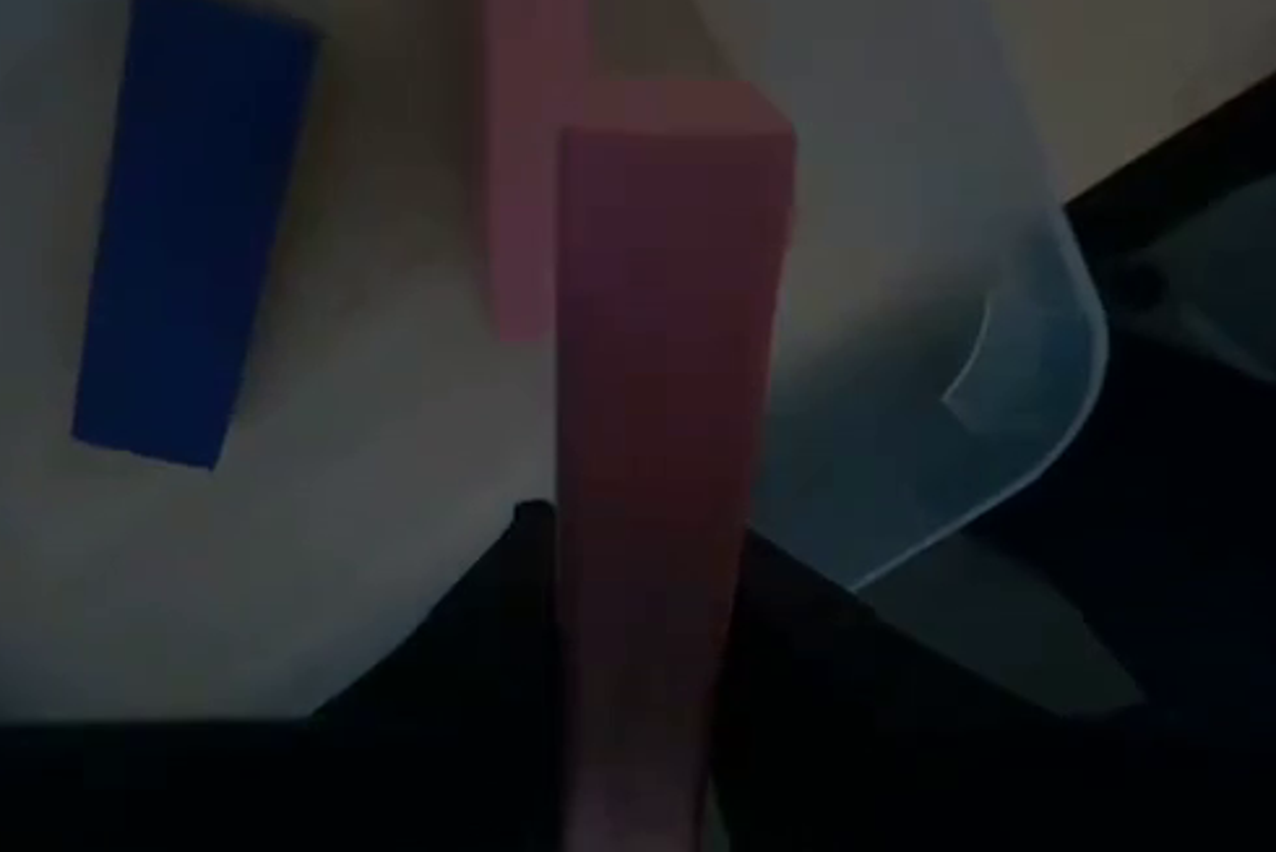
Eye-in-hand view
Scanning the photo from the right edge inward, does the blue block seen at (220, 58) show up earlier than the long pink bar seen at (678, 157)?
no

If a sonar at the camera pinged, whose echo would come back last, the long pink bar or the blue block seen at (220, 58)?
the blue block

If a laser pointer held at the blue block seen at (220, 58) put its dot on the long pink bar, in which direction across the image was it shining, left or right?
right

